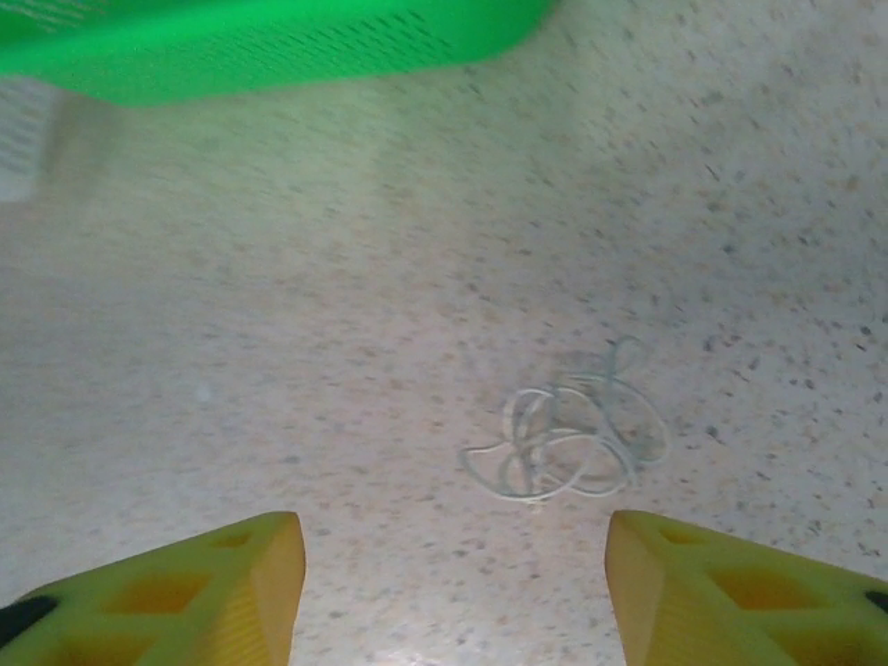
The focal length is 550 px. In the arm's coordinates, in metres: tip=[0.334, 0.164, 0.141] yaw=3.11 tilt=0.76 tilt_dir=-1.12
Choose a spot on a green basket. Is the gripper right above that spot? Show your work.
Green basket: pixel (125, 52)
Where the gripper would land: (589, 488)
Offset right in the image ~ -0.155 m
Offset up in the image ~ 0.173 m
Image right, in the arm's axes = (cos(yaw), sin(yaw)) = (cos(3.11), sin(3.11)) = (-1.000, 0.032)
Image up, in the arm's axes = (-sin(yaw), cos(yaw)) = (-0.032, -1.000)
Move = offset right * image right + offset up * image up = -0.155 * (-1.000, 0.032) + 0.173 * (-0.032, -1.000) = (0.149, -0.178) m
New position = tip + move = (0.334, 0.164) + (0.149, -0.178) = (0.483, -0.014) m
Distance to move = sqrt(0.149**2 + (-0.178)**2) = 0.232 m
Lined up (within 0.02 m)? 0.232 >= 0.02, so no
